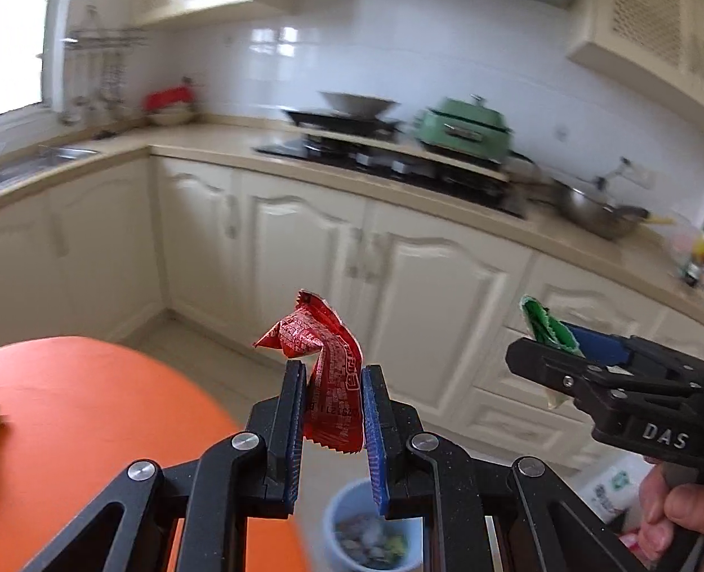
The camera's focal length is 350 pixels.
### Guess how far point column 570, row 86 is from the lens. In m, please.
0.86 meters

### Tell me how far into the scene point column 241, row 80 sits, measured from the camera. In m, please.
1.27 meters

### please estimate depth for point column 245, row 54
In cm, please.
121 centimeters

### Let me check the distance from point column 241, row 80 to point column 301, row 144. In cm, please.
59 centimeters

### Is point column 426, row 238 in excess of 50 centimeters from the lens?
Yes

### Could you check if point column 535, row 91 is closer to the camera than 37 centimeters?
No

